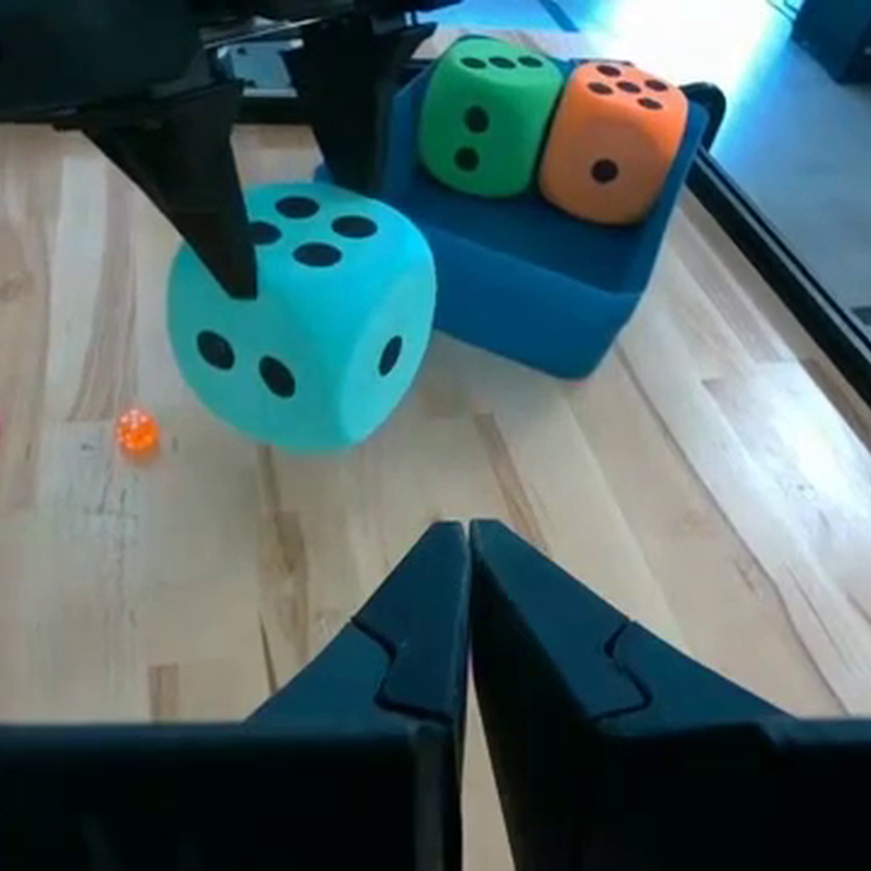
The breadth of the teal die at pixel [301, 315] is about 10.2 centimetres.
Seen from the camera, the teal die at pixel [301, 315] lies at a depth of 26.9 centimetres.
